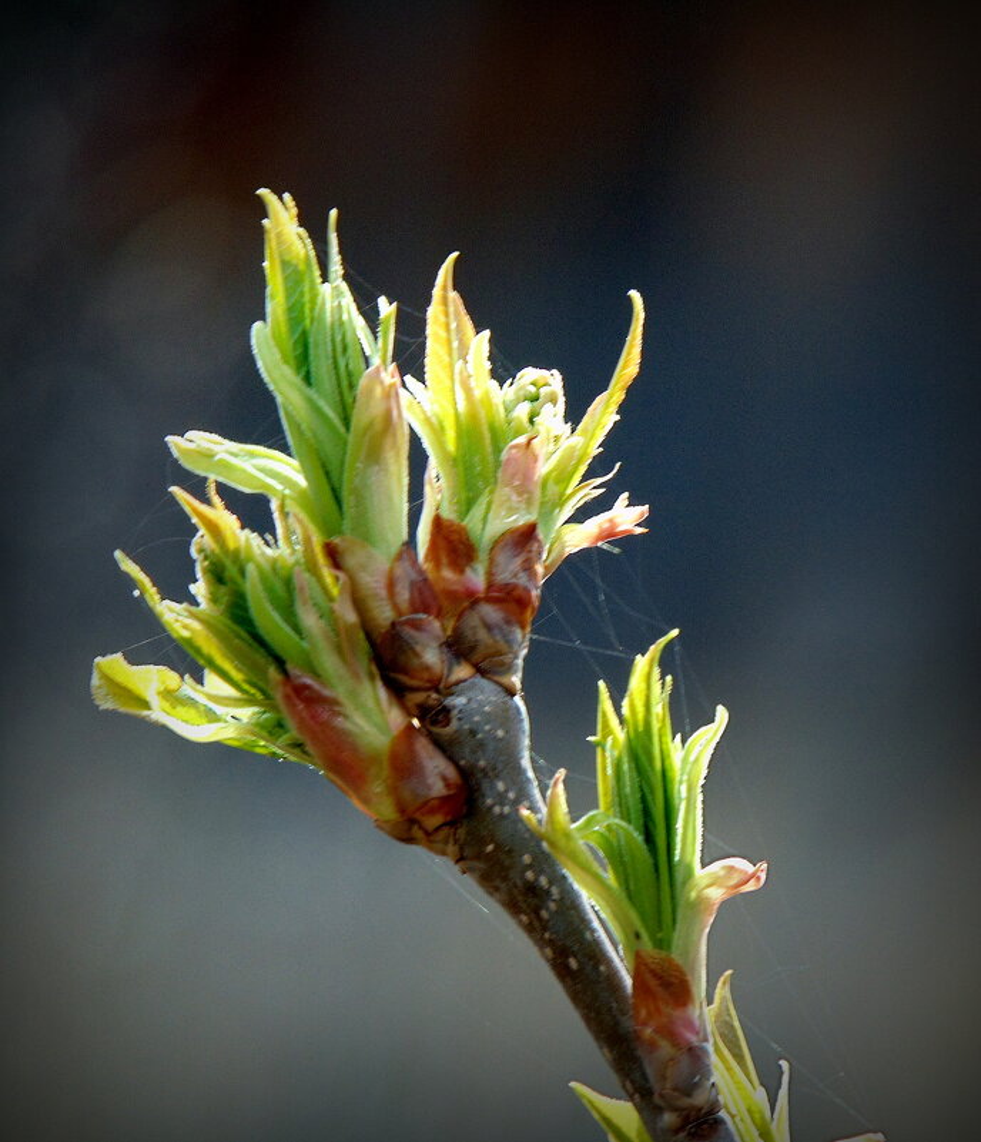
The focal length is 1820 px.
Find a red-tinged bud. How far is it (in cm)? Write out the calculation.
Position in the image: (375, 756)
Opposite edges: (278, 682), (458, 819)
Size in the image = √((458 - 278)² + (819 - 682)²) = 226 px
True size ≈ 1.6 cm
Depth = focal length × true size / size in the image = 1820 × 1.6 / 226 = 12.9 cm
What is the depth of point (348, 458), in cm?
13.2
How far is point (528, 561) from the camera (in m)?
0.135
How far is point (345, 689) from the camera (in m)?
0.129
